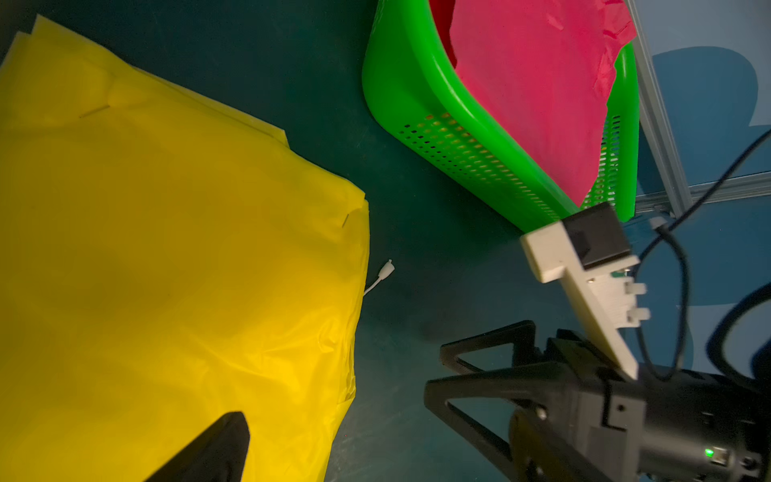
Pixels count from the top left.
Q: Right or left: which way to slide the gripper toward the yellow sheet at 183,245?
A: Left, judging by the image.
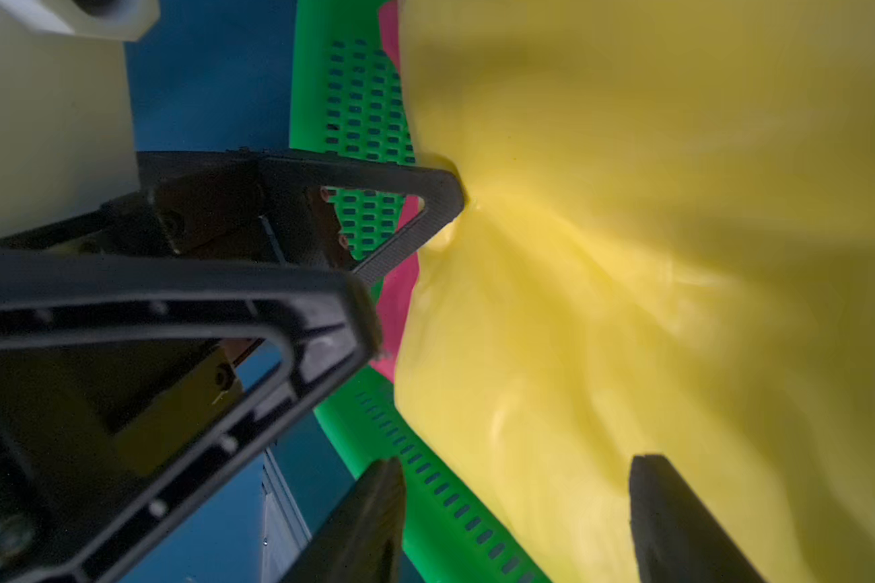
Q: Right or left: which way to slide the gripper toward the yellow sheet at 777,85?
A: Right, judging by the image.
